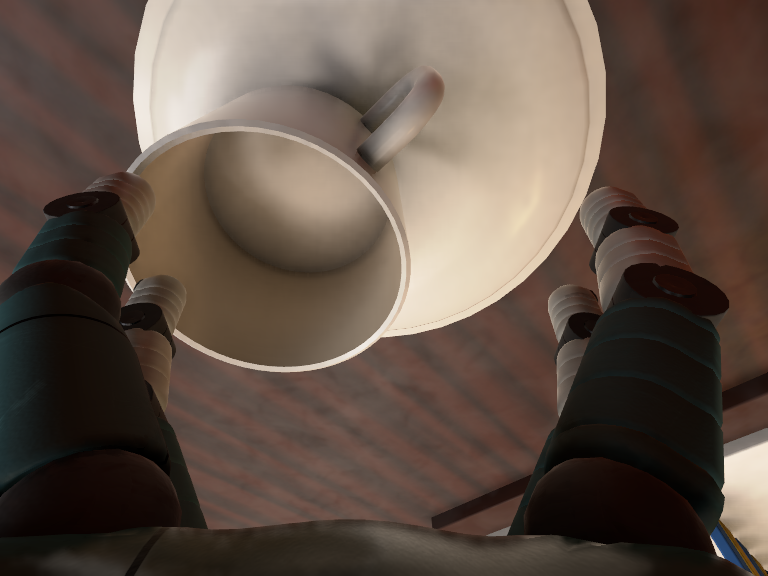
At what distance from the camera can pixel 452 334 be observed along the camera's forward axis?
0.30 m

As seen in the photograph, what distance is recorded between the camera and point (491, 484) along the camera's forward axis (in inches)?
16.94

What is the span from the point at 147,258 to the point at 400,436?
0.29 metres

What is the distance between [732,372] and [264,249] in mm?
386

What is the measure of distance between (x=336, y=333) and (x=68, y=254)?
0.405ft

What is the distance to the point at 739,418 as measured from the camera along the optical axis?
0.34m

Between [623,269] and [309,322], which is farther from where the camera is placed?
[309,322]

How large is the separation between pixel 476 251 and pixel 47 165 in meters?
0.25

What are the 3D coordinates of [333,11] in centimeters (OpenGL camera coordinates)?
(-2.2, 12.1, -17.3)

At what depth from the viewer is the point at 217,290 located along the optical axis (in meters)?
0.20

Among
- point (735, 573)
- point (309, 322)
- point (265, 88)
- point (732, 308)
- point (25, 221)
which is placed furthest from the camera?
point (732, 308)

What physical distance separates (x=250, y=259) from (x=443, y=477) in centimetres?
32.1

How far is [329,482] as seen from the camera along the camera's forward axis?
0.42m

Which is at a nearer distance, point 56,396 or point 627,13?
point 56,396

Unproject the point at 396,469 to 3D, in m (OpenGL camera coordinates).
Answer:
(0.013, -0.188, -0.412)

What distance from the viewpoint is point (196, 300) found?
184 millimetres

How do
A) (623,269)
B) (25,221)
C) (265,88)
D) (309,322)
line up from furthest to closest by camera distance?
1. (25,221)
2. (309,322)
3. (265,88)
4. (623,269)

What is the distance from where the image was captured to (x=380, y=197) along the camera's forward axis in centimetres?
13.3

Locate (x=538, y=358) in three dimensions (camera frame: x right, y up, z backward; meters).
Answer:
(0.124, -0.057, -0.320)

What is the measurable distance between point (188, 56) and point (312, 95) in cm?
6.8

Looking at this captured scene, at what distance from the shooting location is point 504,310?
29.1 centimetres

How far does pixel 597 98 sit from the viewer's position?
0.681ft

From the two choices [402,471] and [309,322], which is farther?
[402,471]
